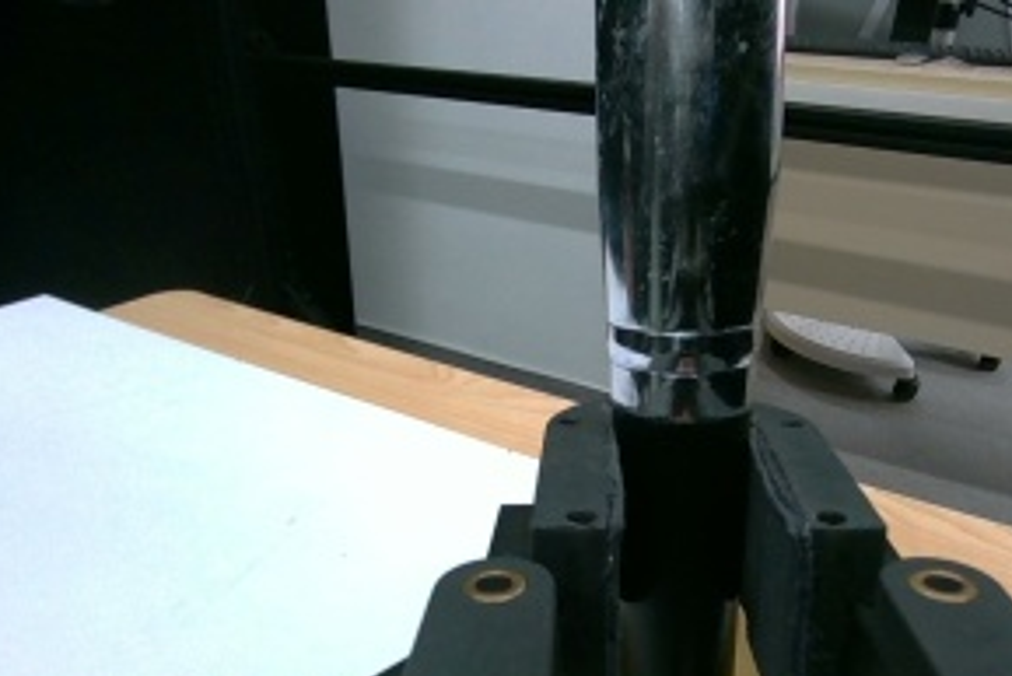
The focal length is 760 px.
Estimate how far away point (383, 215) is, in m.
1.737
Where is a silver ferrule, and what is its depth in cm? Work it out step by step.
Pixel: (688, 50)
Edge pixels: (600, 211), (768, 211)
Span in the image = 768 - 600 = 168 px
Physical span ~ 1.7 cm
Distance = focal length * physical span / span in the image = 760 * 1.7 / 168 = 7.7 cm
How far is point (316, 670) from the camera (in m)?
0.258
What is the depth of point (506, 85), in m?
1.111
